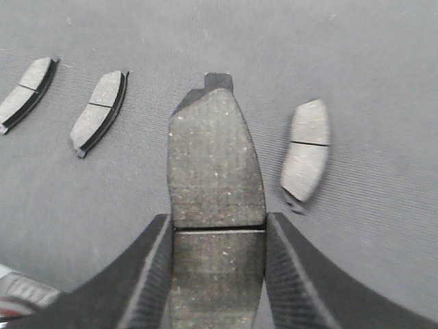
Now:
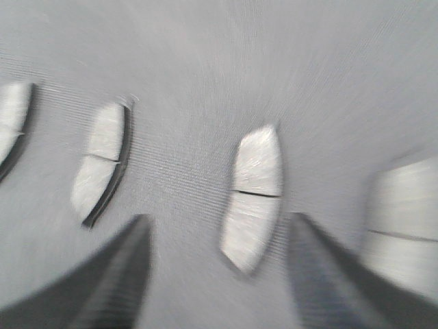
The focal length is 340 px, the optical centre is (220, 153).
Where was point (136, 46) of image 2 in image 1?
[136, 39]
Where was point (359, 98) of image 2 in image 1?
[287, 70]
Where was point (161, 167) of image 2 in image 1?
[144, 115]
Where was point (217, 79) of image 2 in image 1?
[192, 59]
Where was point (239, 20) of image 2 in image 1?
[211, 25]
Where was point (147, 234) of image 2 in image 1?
on the gripper
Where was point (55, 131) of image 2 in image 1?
[64, 93]
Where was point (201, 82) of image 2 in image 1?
[180, 61]
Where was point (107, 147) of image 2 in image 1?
[104, 97]
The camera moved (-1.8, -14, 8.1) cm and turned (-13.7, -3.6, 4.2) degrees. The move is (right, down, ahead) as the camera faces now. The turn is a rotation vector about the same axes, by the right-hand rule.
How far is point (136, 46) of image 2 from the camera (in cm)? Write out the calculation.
In image 1: (136, 39)
Lens distortion: small
Without the rotation = (136, 39) rotated by (13.7, 3.6, -4.2) degrees = (138, -52)
Disparity in y = -52 - 46 = -98 px
Pixels from centre = -52 - 153 = -205 px
Depth = (focal length * move down - pixels from centre * move ahead) / disparity = (340 * (-14) - (-205) * 8.1) / (-98) = (-4760 - (-1660.5)) / (-98) = -3099.5 / (-98) = 31.6 cm
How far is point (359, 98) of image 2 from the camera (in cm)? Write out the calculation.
In image 1: (287, 70)
Lens distortion: small
Without the rotation = (287, 70) rotated by (13.7, 3.6, -4.2) degrees = (307, -32)
Disparity in y = -32 - 98 = -130 px
Pixels from centre = -32 - 153 = -185 px
Depth = (focal length * move down - pixels from centre * move ahead) / disparity = (340 * (-14) - (-185) * 8.1) / (-130) = (-4760 - (-1498.5)) / (-130) = -3261.5 / (-130) = 25.1 cm
